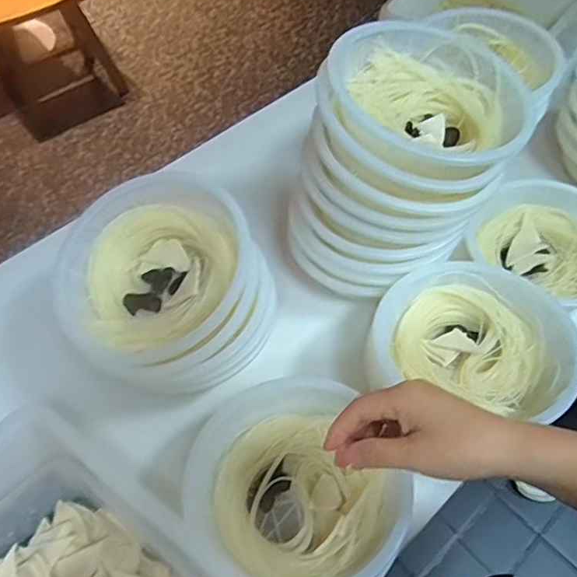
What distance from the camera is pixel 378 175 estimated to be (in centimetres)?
48.2

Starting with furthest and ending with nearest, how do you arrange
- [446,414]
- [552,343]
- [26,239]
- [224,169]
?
1. [26,239]
2. [224,169]
3. [552,343]
4. [446,414]

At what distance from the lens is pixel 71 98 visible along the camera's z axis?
7.554 feet

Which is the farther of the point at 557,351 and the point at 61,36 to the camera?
the point at 61,36

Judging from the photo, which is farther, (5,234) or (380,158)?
(5,234)

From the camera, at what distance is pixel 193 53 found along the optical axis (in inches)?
94.88

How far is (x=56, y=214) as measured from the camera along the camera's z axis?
196.9 centimetres

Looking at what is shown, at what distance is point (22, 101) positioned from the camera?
213.6cm

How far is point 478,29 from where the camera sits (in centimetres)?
67.5

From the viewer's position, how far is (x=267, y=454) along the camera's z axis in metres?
0.489

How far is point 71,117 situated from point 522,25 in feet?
6.605

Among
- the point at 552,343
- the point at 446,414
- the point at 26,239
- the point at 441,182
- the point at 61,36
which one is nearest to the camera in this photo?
the point at 446,414

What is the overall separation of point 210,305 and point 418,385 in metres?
0.215

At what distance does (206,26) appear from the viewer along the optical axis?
251.3 cm

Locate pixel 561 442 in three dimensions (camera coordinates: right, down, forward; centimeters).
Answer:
(17.5, 9.9, 33.2)

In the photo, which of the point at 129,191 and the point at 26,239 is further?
the point at 26,239

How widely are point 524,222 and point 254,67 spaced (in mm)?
1935

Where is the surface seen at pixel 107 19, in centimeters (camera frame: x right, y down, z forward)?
(-78.3, -116.7, 250.7)

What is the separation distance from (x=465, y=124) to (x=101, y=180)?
1.736 meters

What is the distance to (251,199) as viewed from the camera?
2.380 feet

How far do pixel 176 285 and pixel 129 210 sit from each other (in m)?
0.087

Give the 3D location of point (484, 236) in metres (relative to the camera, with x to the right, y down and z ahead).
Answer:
(0.237, -0.063, 0.647)

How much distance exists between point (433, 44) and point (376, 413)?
1.203 feet
